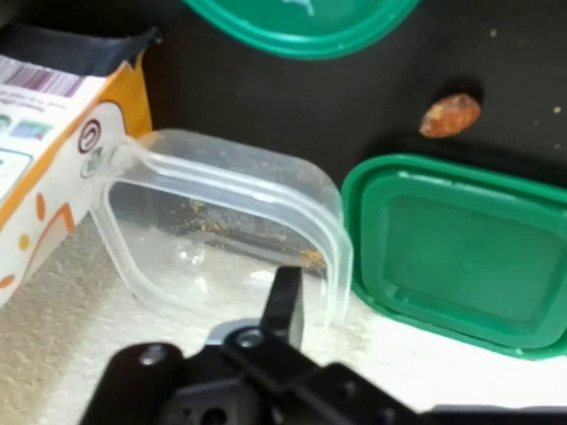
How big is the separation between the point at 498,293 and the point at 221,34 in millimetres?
128

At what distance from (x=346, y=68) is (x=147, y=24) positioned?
6.7 cm

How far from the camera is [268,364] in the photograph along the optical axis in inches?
4.22

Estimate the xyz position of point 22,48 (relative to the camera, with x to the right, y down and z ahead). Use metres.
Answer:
(-0.078, -0.050, 0.176)

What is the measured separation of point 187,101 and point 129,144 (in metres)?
0.025

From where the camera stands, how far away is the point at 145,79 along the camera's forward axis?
0.198 meters

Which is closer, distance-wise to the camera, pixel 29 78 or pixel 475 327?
pixel 29 78

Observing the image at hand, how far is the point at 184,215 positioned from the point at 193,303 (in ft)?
0.146

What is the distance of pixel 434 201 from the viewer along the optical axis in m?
0.170

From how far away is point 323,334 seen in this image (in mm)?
228

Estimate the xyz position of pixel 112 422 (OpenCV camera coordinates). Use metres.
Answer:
(-0.028, 0.035, 0.092)

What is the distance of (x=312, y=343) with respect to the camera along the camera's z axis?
227 millimetres

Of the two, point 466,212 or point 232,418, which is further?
point 466,212

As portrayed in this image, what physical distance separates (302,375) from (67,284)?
19.0cm

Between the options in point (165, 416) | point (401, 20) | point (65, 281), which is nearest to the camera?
point (165, 416)

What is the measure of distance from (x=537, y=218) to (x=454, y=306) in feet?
0.204

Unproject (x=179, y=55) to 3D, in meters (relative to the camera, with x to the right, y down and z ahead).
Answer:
(-0.033, -0.051, 0.182)

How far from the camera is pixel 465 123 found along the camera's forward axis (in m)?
0.142

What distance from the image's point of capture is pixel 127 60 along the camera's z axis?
0.174 m

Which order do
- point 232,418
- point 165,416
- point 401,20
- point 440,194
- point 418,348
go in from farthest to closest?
point 418,348, point 440,194, point 401,20, point 232,418, point 165,416

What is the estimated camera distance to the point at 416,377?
0.713 ft

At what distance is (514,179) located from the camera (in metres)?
0.151

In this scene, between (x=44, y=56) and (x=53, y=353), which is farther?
(x=53, y=353)
